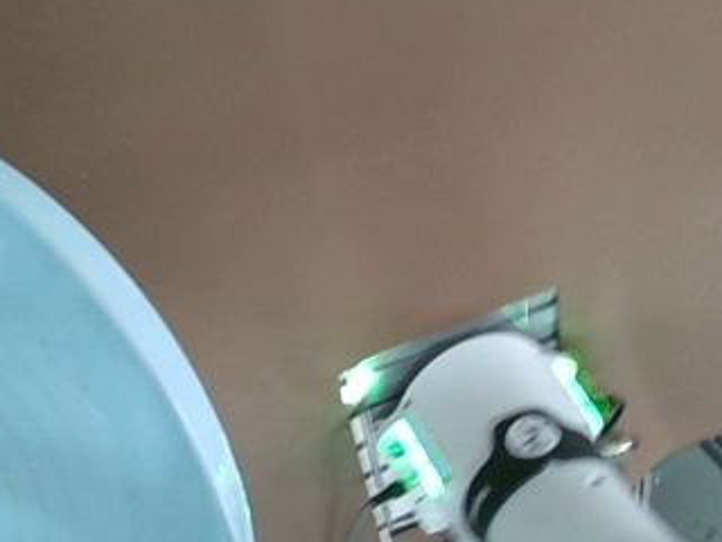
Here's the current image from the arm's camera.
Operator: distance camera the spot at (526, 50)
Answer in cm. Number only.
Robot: 61.1
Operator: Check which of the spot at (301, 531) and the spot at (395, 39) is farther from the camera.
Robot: spot at (301, 531)
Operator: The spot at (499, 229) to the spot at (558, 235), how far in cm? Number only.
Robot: 5.6
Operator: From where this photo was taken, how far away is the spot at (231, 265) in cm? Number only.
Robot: 62.1
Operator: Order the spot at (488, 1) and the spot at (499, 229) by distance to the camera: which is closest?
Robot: spot at (488, 1)
